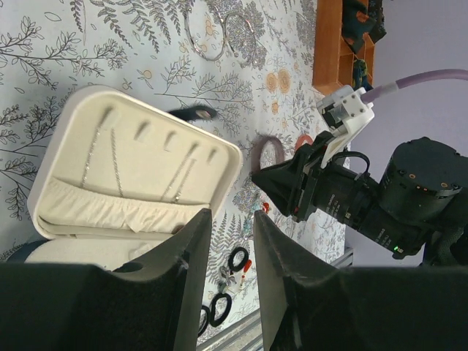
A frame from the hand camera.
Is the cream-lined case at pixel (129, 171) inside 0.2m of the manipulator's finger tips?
Yes.

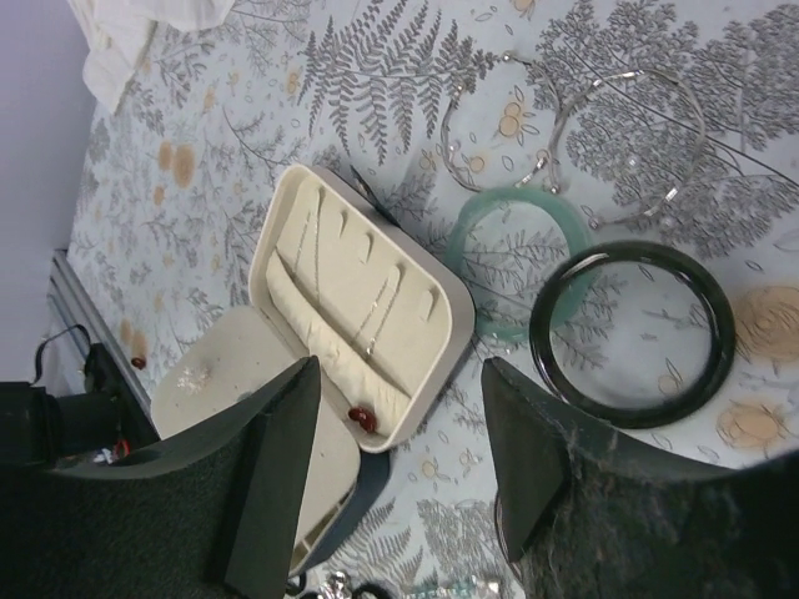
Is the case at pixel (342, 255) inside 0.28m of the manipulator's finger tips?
Yes.

